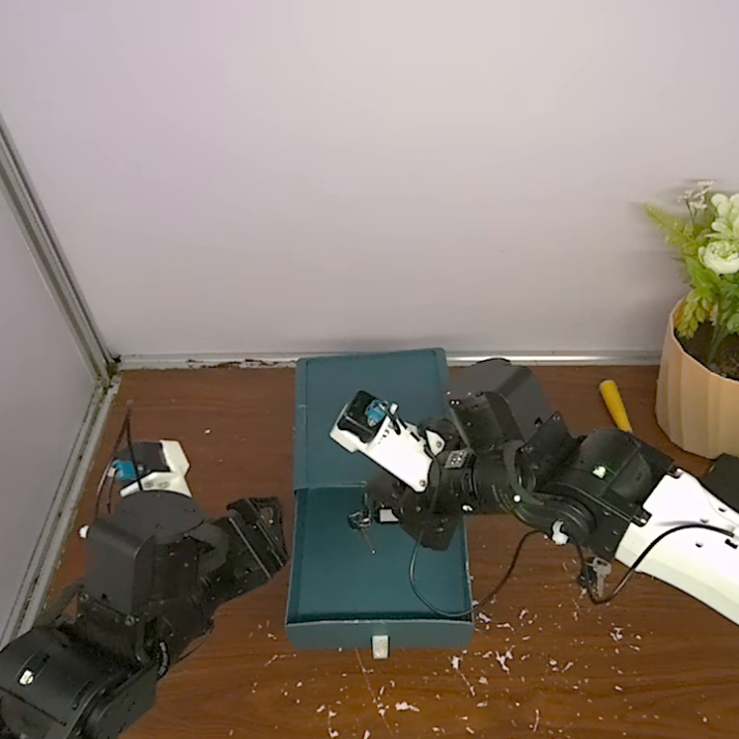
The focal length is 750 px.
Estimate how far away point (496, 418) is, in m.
0.536
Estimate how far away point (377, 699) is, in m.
0.884
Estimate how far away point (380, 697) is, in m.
0.884
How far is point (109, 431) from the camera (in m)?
1.176
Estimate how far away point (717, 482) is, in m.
1.072
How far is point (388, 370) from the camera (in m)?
0.918
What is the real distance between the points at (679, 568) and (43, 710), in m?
0.400
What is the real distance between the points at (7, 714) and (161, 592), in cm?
10.7
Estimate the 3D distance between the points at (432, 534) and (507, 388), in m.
0.171
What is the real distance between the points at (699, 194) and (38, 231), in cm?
88.8
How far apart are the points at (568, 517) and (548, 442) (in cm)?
6.7
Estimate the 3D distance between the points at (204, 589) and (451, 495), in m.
0.203
